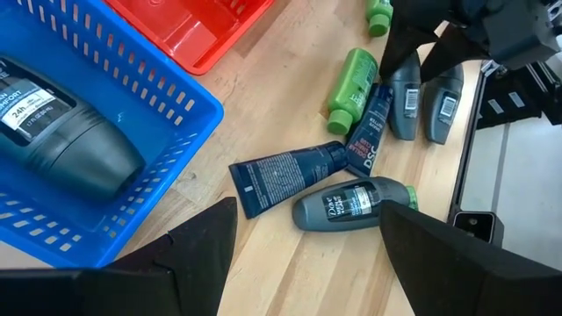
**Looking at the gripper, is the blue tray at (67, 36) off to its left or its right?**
That's left.

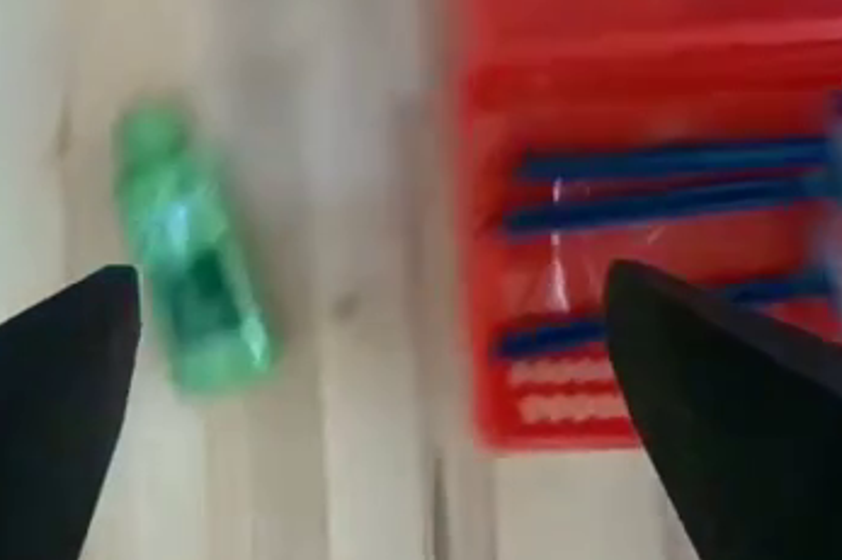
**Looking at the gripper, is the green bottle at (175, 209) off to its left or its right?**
That's left.

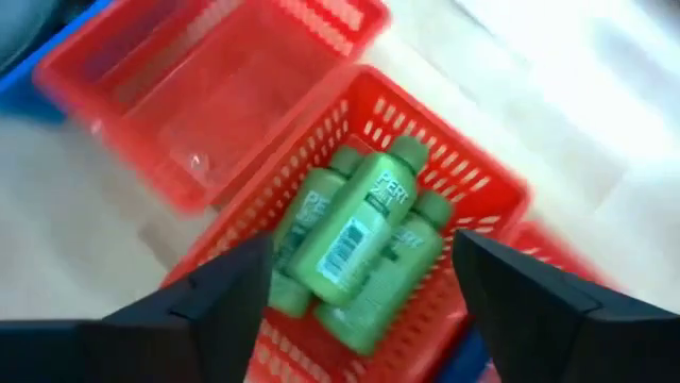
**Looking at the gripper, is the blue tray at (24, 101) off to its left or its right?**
That's left.

